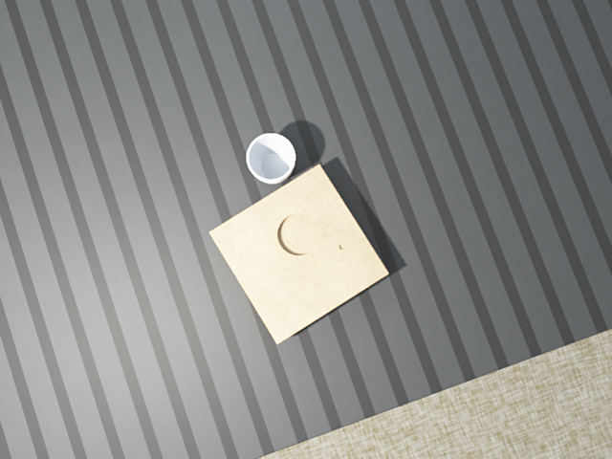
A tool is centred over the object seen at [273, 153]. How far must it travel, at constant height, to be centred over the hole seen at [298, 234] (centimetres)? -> Approximately 9.6 cm.
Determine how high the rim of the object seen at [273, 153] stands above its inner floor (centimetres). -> Approximately 5.0 cm.
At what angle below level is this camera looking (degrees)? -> Approximately 86 deg.
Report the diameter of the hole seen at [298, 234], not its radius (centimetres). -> Approximately 5.1 cm.
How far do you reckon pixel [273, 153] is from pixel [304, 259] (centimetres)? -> Approximately 14.8 cm.
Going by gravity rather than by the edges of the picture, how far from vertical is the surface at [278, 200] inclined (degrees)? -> Approximately 90 deg.
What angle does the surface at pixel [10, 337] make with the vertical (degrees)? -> Approximately 90 deg.
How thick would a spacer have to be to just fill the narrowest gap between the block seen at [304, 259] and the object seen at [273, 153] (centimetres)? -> Approximately 0.6 cm.
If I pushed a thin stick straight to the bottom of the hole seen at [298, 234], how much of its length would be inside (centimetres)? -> Approximately 0.8 cm.
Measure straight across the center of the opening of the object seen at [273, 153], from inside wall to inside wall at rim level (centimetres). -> Approximately 5.3 cm.
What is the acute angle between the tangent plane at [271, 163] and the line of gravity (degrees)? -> Approximately 90 deg.
